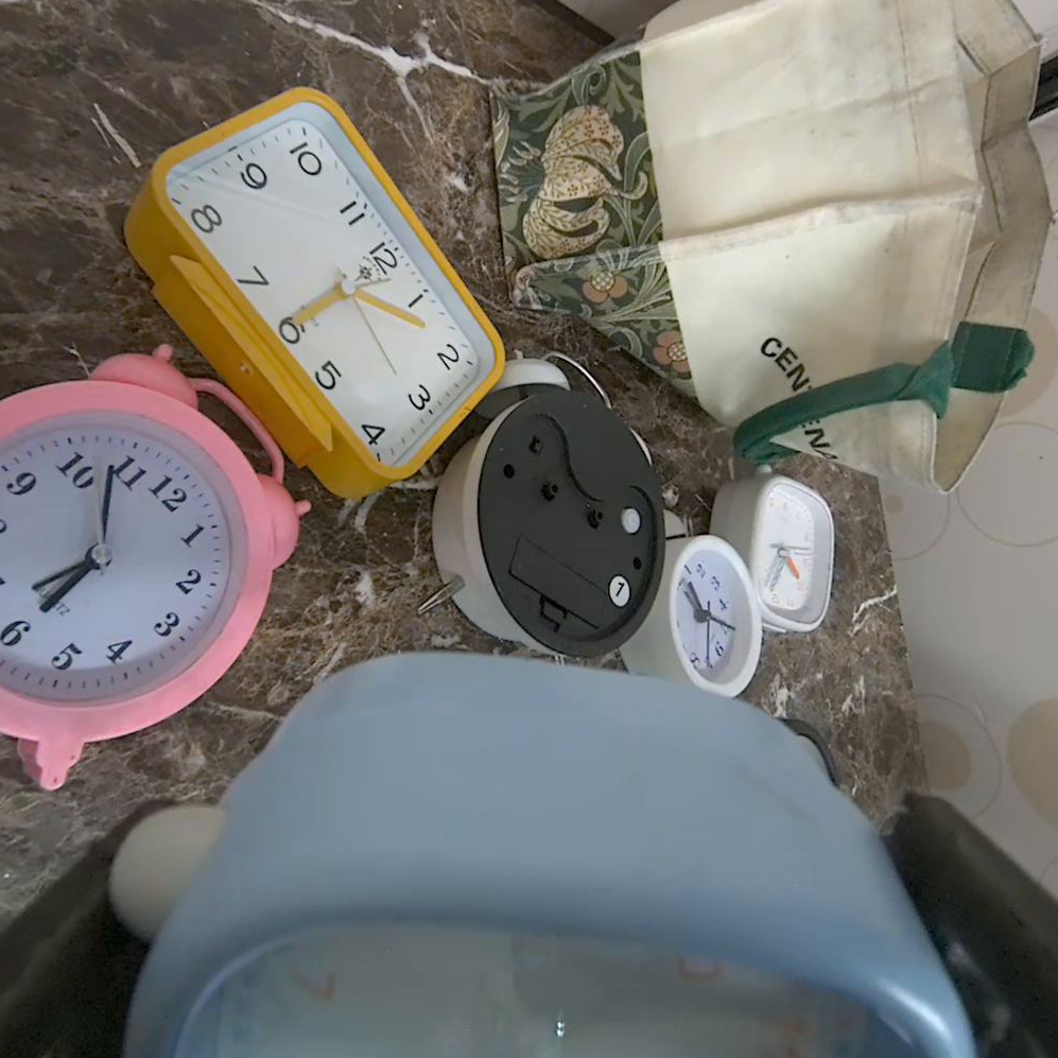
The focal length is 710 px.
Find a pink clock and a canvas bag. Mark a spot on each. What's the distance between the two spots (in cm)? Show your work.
Pink clock: at (90, 532), depth ≈ 23.2 cm
Canvas bag: at (776, 191), depth ≈ 35.5 cm
Offset in the image plane ≈ 30.0 cm
Depth offset = 35.5 - 23.2 = 12.3 cm
Total distance = √(offset in the image plane² + depth offset²) = √(30.0² + 12.3²) = 32.4 cm
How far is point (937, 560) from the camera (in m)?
0.68
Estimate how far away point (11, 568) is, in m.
0.22
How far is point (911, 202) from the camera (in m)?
0.32
